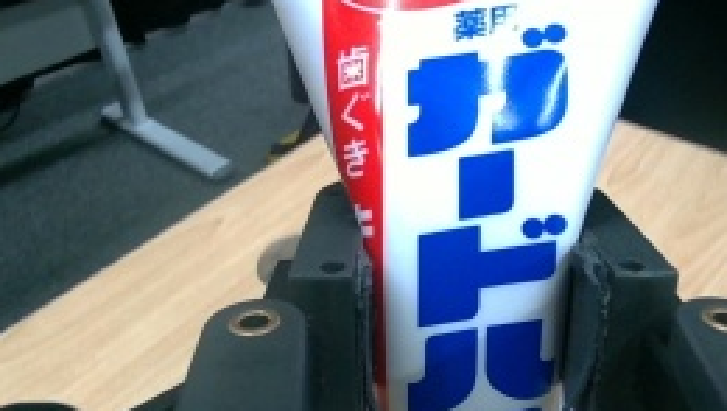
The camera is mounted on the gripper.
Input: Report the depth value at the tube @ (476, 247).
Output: Approx. 86 millimeters.
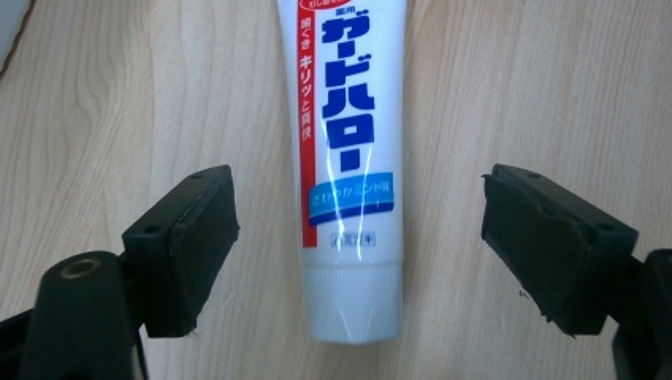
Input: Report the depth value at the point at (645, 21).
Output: Approx. 158 millimeters.
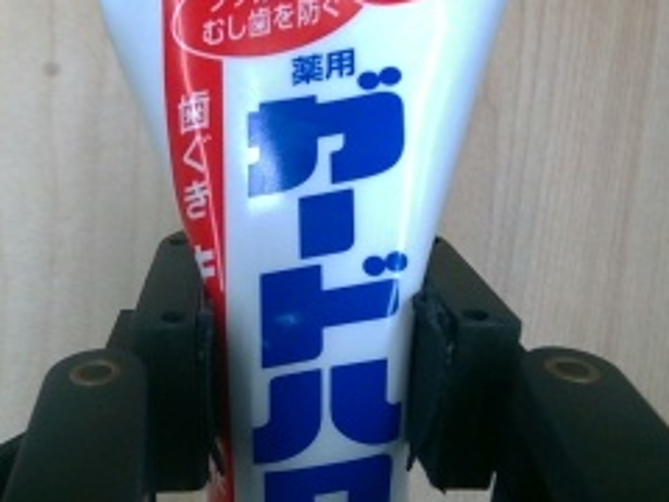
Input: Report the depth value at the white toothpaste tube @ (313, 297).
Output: Approx. 86 millimeters.
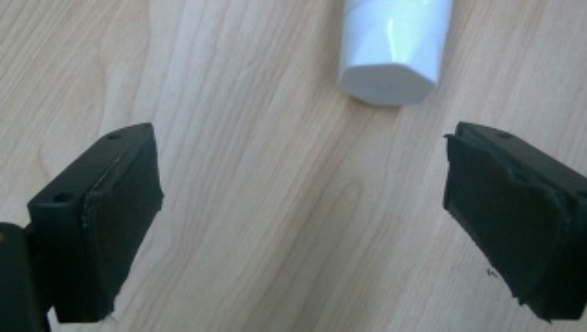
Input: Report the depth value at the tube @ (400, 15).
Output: Approx. 137 millimeters.
